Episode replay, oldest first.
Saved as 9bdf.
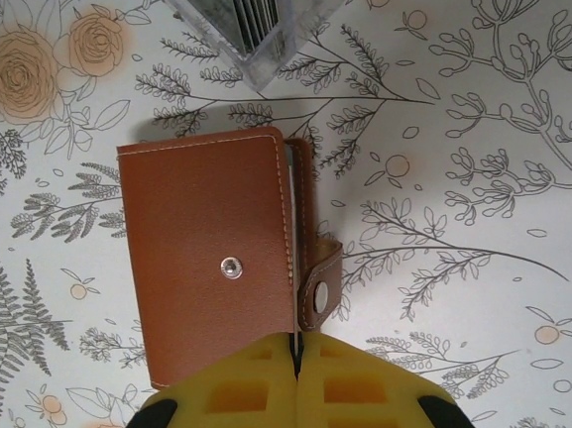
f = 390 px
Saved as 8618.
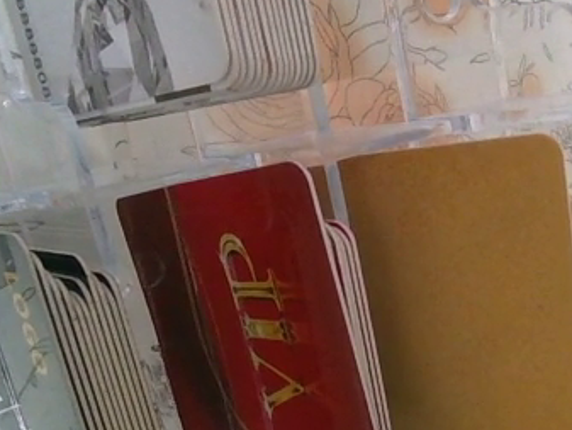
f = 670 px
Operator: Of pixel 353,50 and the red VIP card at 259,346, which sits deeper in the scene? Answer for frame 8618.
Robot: pixel 353,50
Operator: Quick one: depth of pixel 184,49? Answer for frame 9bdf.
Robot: about 0.160 metres
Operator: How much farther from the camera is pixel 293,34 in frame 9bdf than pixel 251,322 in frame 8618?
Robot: 0.055 metres
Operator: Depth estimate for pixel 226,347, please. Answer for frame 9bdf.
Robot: about 0.157 metres
